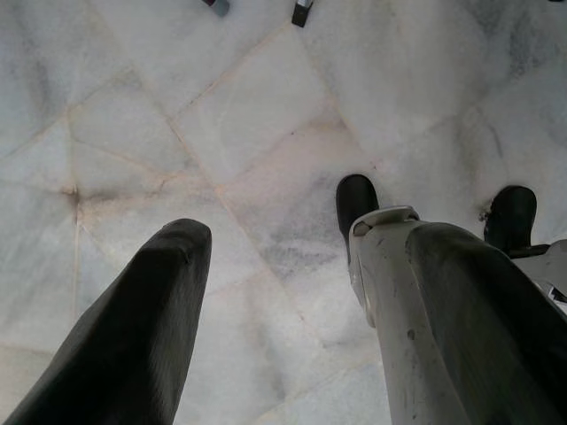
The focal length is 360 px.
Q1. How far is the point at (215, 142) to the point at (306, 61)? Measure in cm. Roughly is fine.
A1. 20 cm.

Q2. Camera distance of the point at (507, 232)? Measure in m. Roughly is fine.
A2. 0.59 m.

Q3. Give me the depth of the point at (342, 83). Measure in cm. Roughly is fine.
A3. 59 cm.

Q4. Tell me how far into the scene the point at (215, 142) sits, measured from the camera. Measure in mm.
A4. 614 mm.

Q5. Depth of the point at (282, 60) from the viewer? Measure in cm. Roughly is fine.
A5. 59 cm.

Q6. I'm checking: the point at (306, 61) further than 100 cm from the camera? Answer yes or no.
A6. No.

